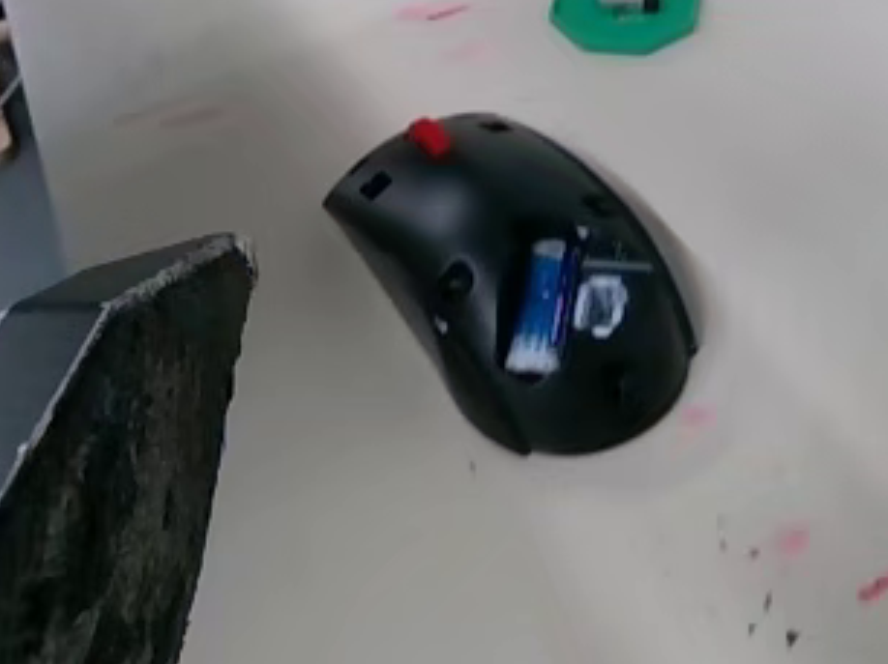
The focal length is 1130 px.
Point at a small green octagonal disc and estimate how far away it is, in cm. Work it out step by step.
Position in the image: (584, 15)
Edges: (552, 7), (697, 7)
Apparent size = 697 - 552 = 145 px
Real size ≈ 4.6 cm
Distance = focal length × real size / apparent size = 1130 × 4.6 / 145 = 35.8 cm
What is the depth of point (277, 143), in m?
0.337
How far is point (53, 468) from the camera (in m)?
0.064
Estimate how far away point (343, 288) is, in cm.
29.7
